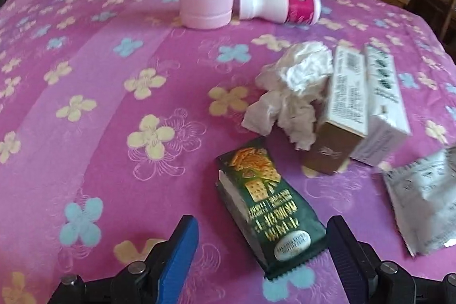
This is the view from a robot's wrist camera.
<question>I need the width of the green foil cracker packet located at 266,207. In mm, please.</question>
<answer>41 millimetres.</answer>
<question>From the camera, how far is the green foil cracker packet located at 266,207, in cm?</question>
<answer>13.5 centimetres.</answer>
